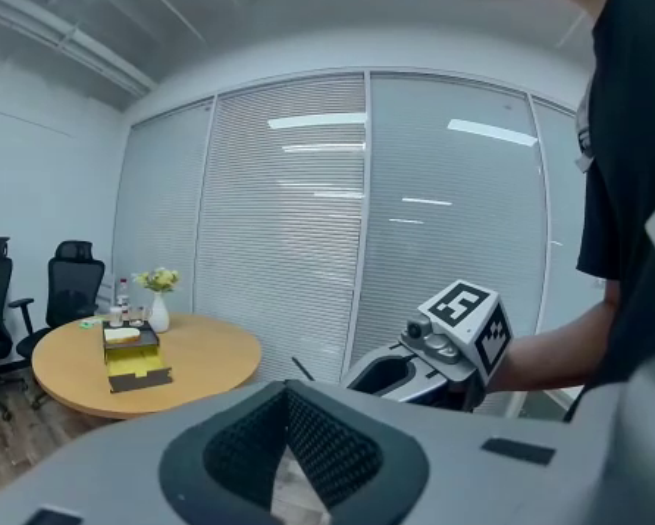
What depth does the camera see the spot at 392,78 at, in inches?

The camera sees the spot at 392,78 at a depth of 46.6in.

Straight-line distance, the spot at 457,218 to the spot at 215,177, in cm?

distance from the spot at 457,218 to the spot at 215,177 is roughly 151.0cm

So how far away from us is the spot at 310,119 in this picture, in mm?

The z-distance from the camera to the spot at 310,119 is 1248mm.

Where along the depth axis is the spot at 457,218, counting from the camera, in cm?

The spot at 457,218 is at a depth of 114.0cm.

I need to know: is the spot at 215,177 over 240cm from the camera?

no

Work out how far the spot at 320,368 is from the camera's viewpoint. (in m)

The range from the camera to the spot at 320,368 is 1.231m.

